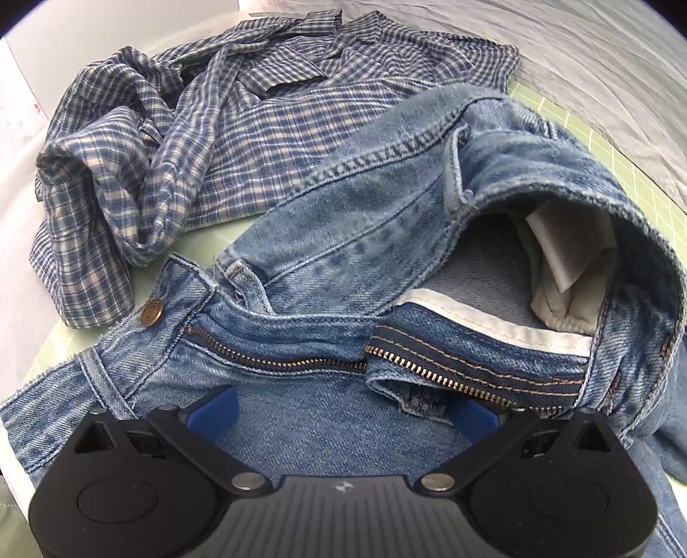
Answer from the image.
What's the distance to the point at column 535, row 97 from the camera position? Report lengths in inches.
11.4

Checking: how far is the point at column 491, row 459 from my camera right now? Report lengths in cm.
6.6

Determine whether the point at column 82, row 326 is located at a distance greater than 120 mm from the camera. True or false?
True.

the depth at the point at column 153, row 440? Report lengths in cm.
7.5

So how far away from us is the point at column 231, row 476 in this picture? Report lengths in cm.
6.1

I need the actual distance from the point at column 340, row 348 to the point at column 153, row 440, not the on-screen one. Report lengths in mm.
85

